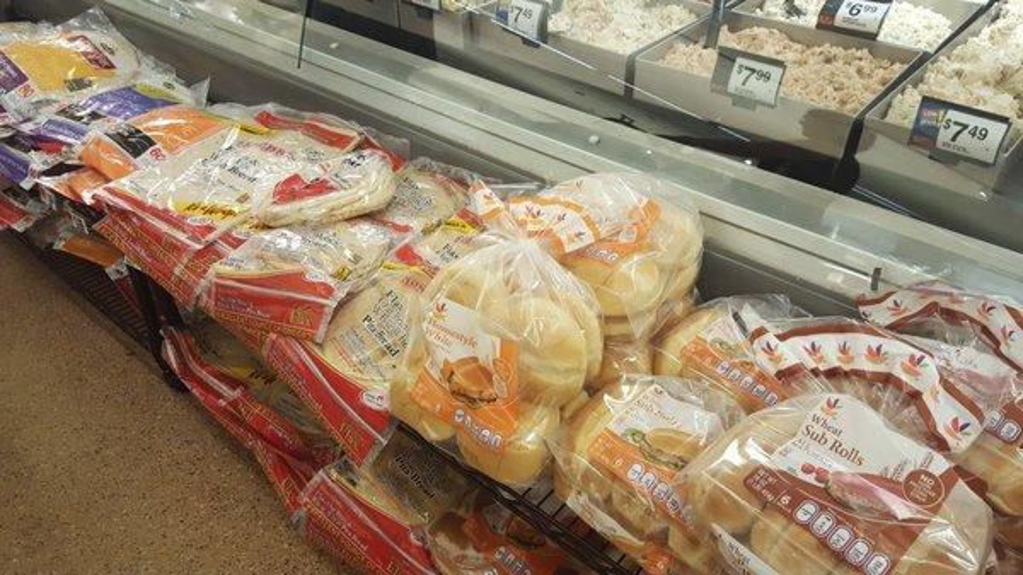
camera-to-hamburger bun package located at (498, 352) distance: 108.0 cm
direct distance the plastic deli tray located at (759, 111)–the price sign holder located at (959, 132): 24.7 cm
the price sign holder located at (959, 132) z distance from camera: 110.2 cm
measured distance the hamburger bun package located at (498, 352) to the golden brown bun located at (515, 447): 9.3 cm
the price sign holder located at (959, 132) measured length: 9.2 cm
